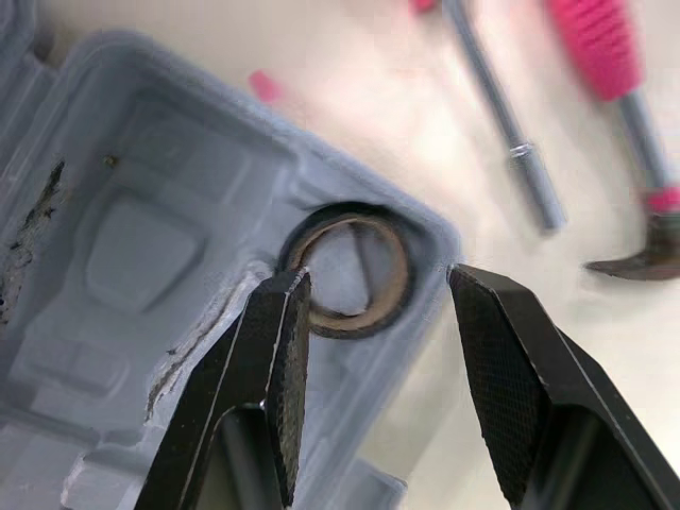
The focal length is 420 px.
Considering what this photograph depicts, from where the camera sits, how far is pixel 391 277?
0.13 metres

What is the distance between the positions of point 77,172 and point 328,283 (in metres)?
0.07

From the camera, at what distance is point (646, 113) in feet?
0.46

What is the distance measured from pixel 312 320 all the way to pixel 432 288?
0.129 feet

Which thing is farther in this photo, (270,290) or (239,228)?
(239,228)

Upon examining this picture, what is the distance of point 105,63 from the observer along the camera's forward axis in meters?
0.10

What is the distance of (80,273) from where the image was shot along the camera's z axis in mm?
118

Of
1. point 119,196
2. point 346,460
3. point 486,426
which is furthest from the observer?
point 346,460

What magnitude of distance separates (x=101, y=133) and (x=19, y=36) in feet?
0.08

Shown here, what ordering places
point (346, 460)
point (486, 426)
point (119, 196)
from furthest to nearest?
point (346, 460)
point (119, 196)
point (486, 426)

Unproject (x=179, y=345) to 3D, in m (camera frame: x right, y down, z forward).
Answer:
(-0.049, 0.028, 0.127)

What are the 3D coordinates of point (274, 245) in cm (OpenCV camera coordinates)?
(-2.0, -0.3, 12.7)

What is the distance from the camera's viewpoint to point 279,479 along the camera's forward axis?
6.7cm

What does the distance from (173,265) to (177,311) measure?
0.57 inches

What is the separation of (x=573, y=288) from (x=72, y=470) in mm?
180

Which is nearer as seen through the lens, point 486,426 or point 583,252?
point 486,426

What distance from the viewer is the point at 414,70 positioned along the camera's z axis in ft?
0.43

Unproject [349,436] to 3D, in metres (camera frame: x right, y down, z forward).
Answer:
(0.003, 0.060, 0.138)

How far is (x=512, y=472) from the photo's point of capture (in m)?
0.07

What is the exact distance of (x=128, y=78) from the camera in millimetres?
106

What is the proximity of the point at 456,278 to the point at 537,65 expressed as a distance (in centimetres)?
8.0

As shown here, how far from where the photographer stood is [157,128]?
0.11 meters
